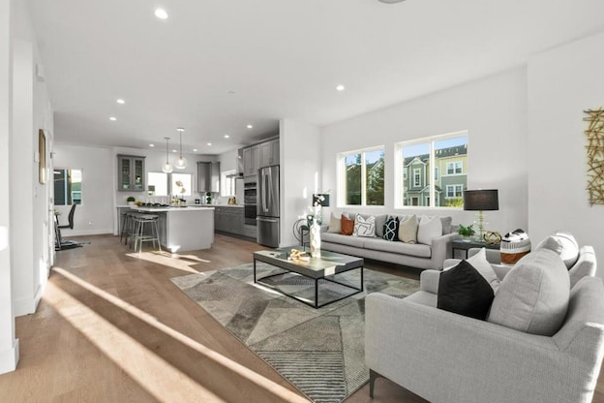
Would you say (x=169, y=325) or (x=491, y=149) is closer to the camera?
(x=169, y=325)

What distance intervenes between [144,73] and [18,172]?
6.40 feet

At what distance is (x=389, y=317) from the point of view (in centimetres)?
152

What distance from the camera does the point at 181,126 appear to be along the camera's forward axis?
22.3 ft

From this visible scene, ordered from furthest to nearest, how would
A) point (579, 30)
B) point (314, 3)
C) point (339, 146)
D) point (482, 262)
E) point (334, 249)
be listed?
point (339, 146) > point (334, 249) > point (579, 30) > point (314, 3) > point (482, 262)

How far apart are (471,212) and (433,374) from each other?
371 cm

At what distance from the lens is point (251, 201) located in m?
7.71

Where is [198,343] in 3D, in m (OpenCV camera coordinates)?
(-0.80, 1.11, 2.28)

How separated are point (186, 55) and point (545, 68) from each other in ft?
14.1

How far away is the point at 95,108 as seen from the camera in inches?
216

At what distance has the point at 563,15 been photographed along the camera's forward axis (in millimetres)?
2812

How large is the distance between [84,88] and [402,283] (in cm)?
550

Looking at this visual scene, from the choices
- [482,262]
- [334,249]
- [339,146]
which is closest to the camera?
[482,262]

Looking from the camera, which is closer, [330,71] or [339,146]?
[330,71]

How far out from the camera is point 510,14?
9.04ft

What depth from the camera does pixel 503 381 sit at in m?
1.15

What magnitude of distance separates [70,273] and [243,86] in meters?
3.82

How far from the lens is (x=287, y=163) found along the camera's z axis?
6308 mm

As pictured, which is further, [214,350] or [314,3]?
[314,3]

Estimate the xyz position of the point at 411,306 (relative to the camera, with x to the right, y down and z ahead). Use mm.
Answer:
(549, 524, 1446)

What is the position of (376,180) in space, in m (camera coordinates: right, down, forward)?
(1.52, -0.42, 5.95)

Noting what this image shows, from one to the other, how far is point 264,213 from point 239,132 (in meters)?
2.21

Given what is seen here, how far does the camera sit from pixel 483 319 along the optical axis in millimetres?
1347
